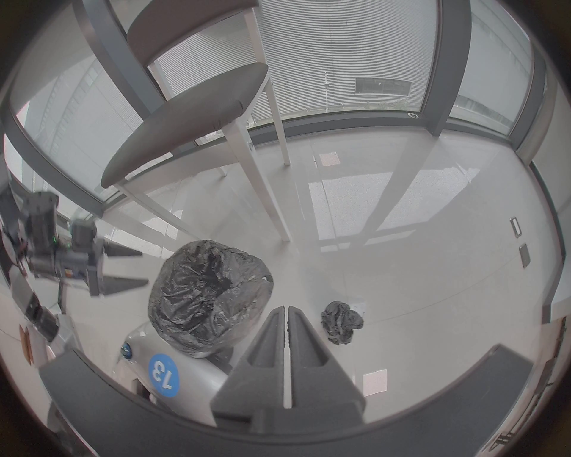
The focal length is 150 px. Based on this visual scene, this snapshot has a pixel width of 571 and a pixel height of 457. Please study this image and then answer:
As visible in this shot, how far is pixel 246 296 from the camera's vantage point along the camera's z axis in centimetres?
25.7

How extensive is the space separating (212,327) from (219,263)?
0.113 metres

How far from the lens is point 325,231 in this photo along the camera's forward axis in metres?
0.495

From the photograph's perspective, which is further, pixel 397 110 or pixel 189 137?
pixel 397 110

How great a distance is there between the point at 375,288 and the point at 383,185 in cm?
37.5

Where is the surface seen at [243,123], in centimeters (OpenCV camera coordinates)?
(-5.4, -14.3, 17.9)

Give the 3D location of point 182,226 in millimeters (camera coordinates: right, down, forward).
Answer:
(-331, -8, 447)

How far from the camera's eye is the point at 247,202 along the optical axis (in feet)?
2.033

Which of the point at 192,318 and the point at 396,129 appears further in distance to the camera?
the point at 396,129

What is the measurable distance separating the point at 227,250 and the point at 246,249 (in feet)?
0.766

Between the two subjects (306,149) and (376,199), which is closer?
(376,199)

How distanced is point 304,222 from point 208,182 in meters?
0.554

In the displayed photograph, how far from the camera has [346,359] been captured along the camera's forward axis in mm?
314

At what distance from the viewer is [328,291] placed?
0.418 m

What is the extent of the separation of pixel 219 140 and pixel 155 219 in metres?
0.838

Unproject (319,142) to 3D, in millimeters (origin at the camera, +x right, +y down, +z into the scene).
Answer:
(178, -420, 684)

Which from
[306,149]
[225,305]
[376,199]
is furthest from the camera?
[306,149]

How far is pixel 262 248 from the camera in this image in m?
0.513

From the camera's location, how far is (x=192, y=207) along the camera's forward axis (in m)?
0.686

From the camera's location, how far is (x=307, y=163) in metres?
0.644

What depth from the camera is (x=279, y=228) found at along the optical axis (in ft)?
1.401

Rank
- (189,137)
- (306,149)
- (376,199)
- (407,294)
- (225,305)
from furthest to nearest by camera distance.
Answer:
(306,149)
(376,199)
(407,294)
(225,305)
(189,137)

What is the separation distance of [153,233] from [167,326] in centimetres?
69.2
